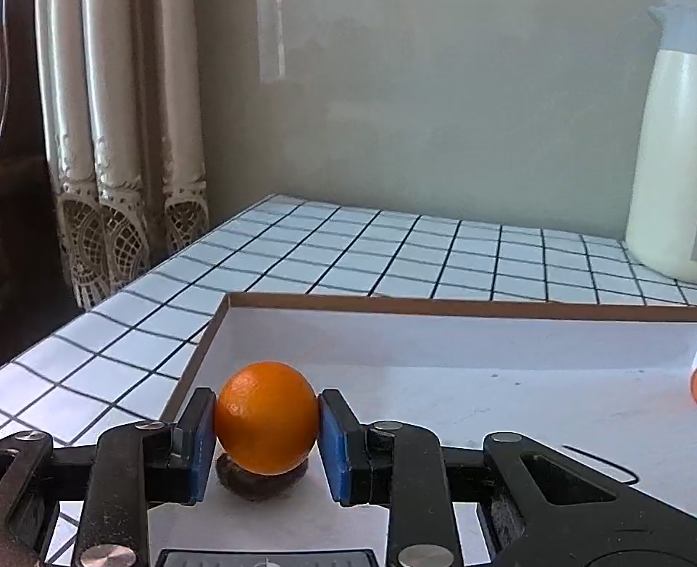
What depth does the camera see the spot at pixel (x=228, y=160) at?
I'd estimate 71.0 cm.
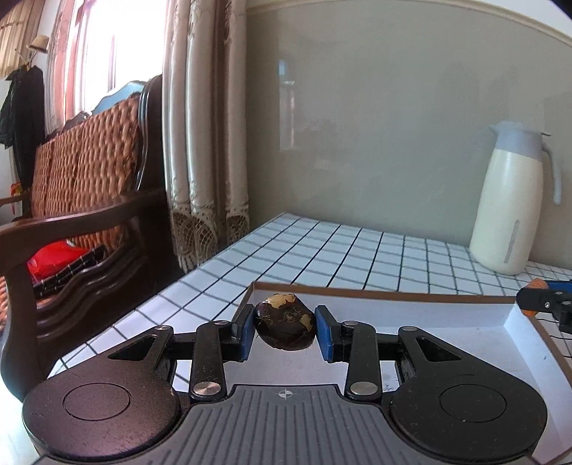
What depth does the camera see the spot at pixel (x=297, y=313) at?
I'd estimate 14.1 cm.
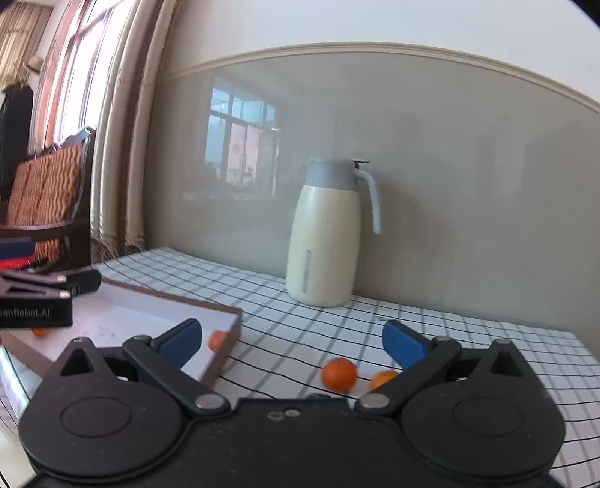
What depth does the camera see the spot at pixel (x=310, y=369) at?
I'd estimate 33.8 cm.
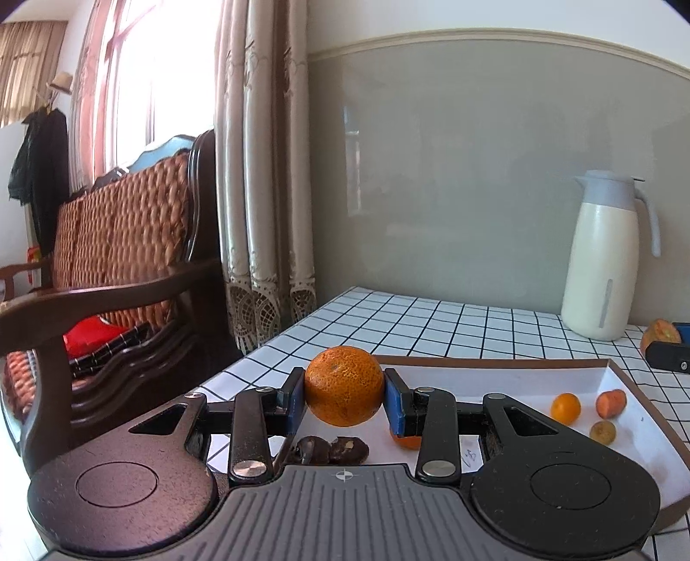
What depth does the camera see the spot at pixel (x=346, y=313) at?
I'd estimate 56.3 cm.
